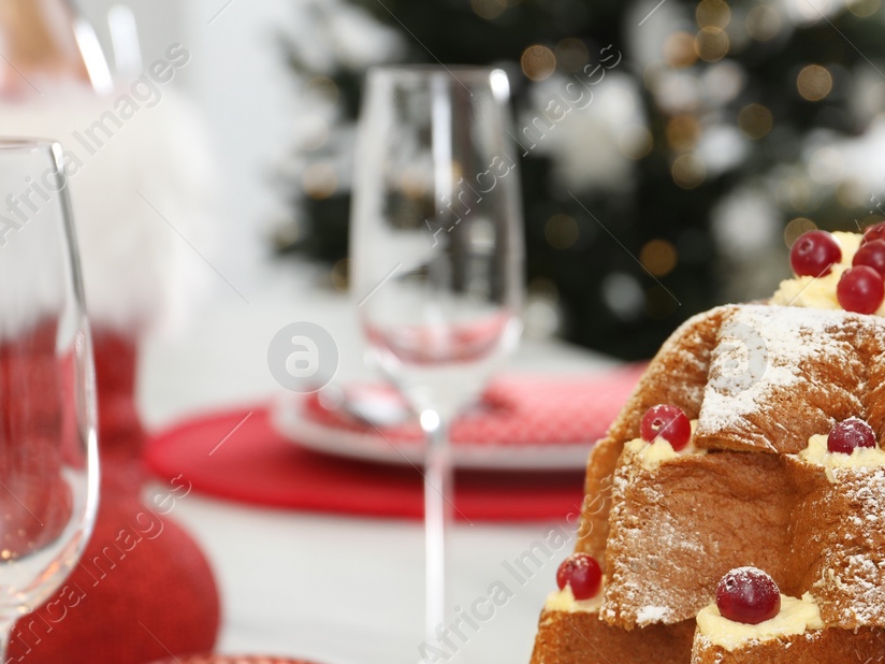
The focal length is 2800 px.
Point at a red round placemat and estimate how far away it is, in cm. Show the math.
Pixel: (337, 481)
Endpoints: (145, 450), (578, 506)
Apparent span = √((578 - 145)² + (506 - 450)²) = 437 px
Real span ≈ 18.8 cm
Depth = focal length × real span / apparent span = 2800 × 18.8 / 437 = 120.5 cm
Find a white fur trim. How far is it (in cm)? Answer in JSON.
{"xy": [100, 188], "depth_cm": 94.7}
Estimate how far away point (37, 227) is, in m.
0.642
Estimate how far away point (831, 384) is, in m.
0.602
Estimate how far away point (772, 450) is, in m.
0.598
